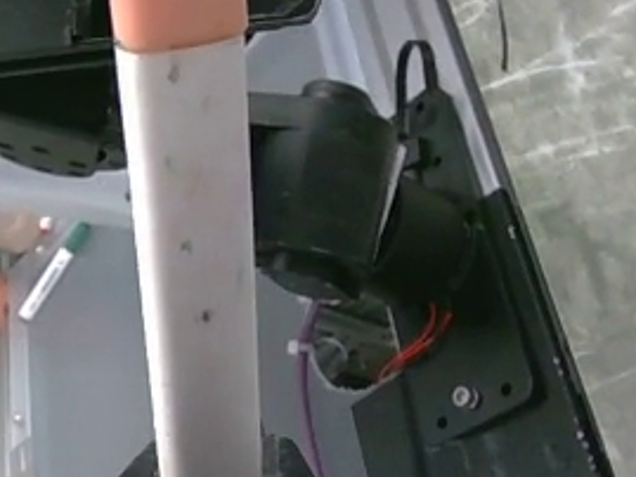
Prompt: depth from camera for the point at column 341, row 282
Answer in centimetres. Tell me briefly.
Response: Close to 41.2cm.

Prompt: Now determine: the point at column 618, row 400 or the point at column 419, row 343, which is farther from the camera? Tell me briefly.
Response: The point at column 419, row 343.

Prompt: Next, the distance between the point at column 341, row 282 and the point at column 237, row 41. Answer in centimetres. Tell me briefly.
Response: About 32.6cm, straight-line.

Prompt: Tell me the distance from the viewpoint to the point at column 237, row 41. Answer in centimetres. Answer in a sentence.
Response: The depth is 8.9cm.

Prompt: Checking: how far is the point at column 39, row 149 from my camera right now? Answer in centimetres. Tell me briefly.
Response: About 27.7cm.

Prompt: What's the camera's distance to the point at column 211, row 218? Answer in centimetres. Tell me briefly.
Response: About 9.5cm.

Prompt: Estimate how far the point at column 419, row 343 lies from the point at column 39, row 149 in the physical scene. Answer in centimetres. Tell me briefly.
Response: Around 26.1cm, point to point.

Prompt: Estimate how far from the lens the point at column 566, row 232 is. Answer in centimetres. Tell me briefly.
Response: Somewhere near 45.8cm.

